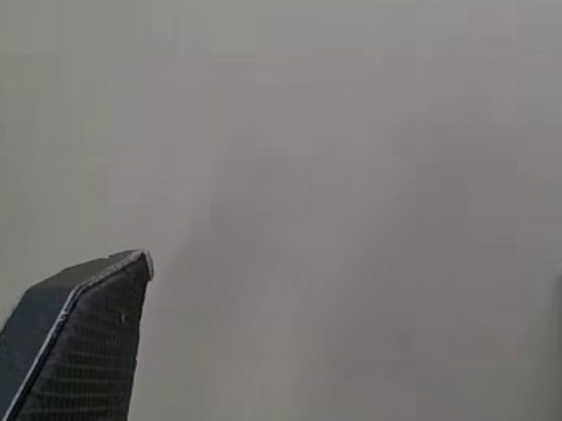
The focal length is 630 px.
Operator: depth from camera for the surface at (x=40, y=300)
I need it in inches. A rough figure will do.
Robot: Roughly 3in.
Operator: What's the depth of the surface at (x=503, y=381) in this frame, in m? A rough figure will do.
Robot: Roughly 0.10m.
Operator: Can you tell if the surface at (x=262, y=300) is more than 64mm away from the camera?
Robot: Yes.
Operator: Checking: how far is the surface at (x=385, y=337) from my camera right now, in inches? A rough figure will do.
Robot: Roughly 4in.
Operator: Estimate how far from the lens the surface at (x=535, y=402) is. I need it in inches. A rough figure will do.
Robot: Roughly 4in.
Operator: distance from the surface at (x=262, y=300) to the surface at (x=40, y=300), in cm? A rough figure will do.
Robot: Roughly 4cm.
